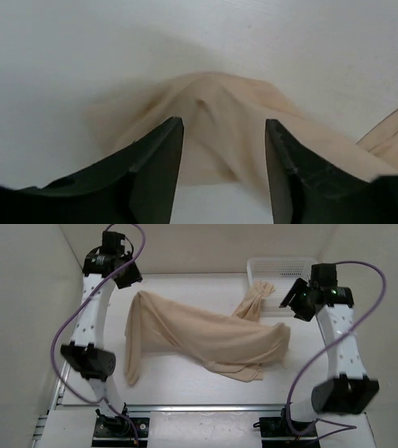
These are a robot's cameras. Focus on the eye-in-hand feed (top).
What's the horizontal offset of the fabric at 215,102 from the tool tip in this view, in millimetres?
20 mm to the left
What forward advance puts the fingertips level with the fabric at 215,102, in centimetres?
17.7 cm
